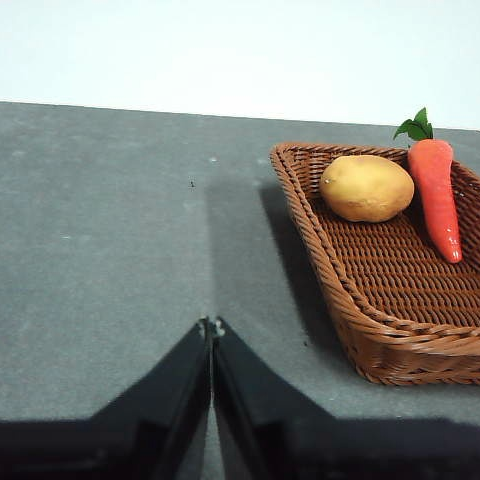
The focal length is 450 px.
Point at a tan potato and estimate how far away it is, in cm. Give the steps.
Location: (362, 187)
Endpoints: (319, 188), (413, 188)
Apparent size = 413 - 319 = 94 px
True size: about 8.6 cm
Distance from the camera = focal length * true size / apparent size = 450 * 8.6 / 94 = 41.2 cm
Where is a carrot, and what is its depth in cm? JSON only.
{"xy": [429, 155], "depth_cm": 43.7}
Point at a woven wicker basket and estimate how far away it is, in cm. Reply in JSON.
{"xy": [398, 299], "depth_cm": 34.0}
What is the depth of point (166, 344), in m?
0.30
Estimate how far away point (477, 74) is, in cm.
75.6
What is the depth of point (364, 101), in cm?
77.2
